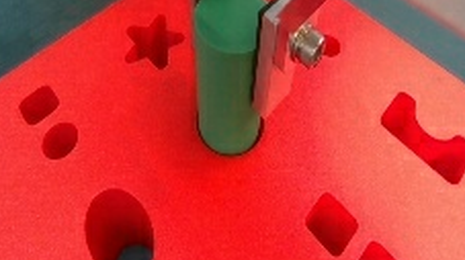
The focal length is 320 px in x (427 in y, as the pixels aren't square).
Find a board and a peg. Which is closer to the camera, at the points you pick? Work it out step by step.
Board: at (85, 142), depth ~ 16.3 cm
Peg: at (228, 72), depth ~ 12.6 cm
Comparison: 12.6 < 16.3
Answer: peg
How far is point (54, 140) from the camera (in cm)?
16.9
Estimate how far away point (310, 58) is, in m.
0.103
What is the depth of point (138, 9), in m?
0.212
